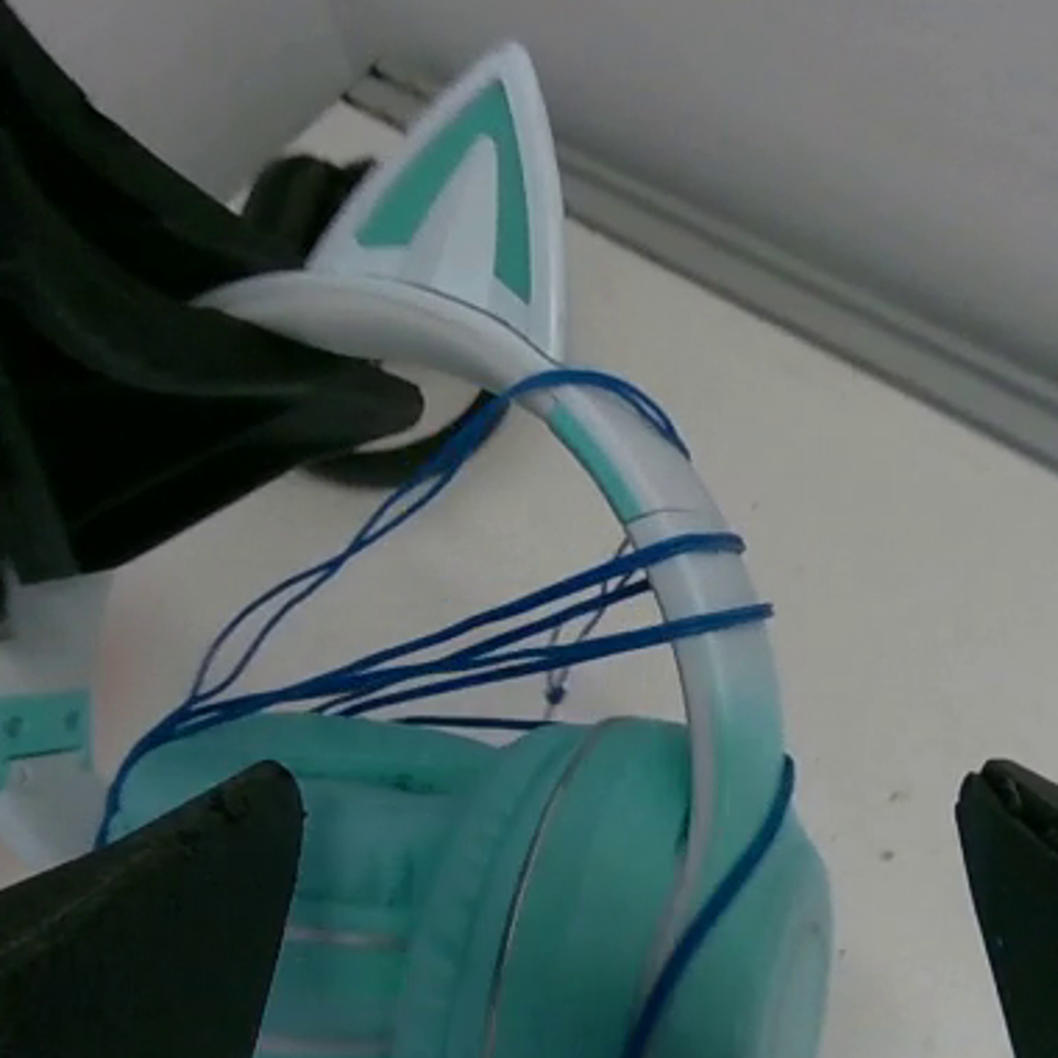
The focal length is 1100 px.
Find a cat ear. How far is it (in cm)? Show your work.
Pixel: (458, 215)
Edge pixels: (440, 297), (527, 56)
Apparent span = √((527 − 440)² + (297 − 56)²) = 256 px
Physical span ≈ 4.3 cm
Distance = focal length × physical span ÷ apparent span = 1100 × 4.3 ÷ 256 = 18.5 cm
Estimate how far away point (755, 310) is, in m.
0.623
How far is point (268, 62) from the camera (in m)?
0.790
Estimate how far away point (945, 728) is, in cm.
49.6
